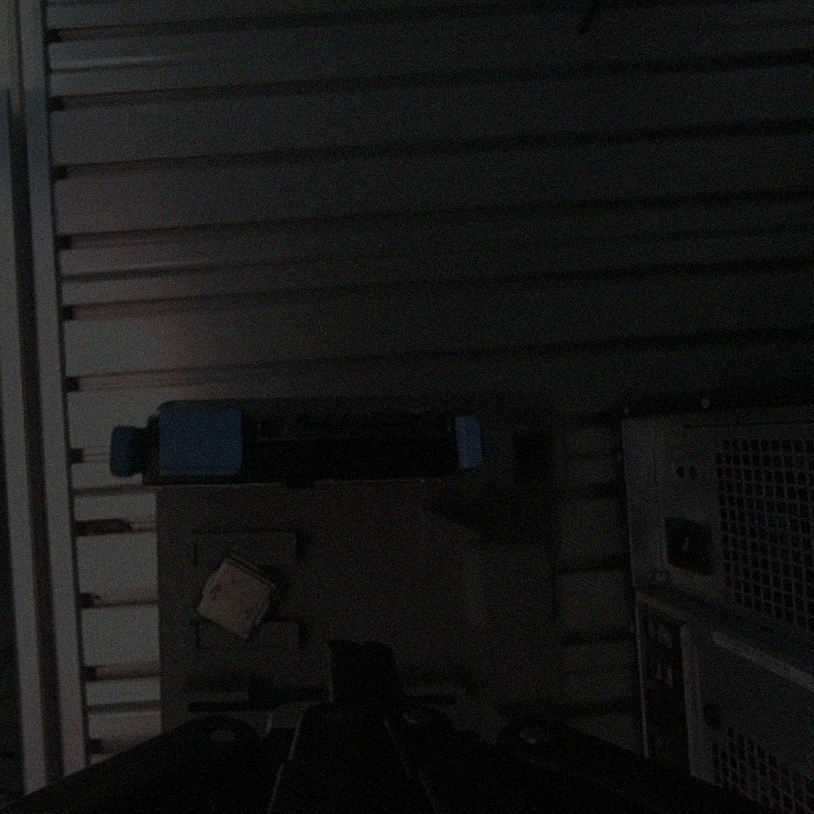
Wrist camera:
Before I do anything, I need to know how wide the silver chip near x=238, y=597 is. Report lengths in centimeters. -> 3.8
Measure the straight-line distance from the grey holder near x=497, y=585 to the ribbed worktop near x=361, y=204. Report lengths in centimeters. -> 23.5
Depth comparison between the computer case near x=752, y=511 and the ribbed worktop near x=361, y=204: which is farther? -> ribbed worktop
